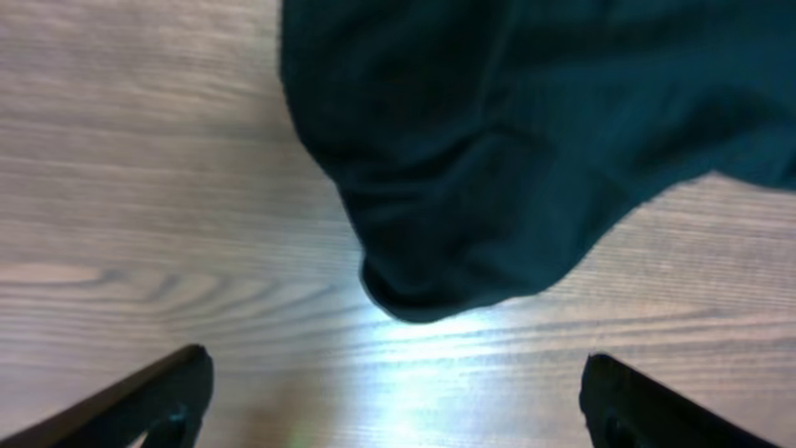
For alignment with the black garment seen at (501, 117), what lateral step should the arm take?
49 mm to the right.
Tool tip moves 60 mm along its heading. Still short of the black garment afterwards?
Yes.
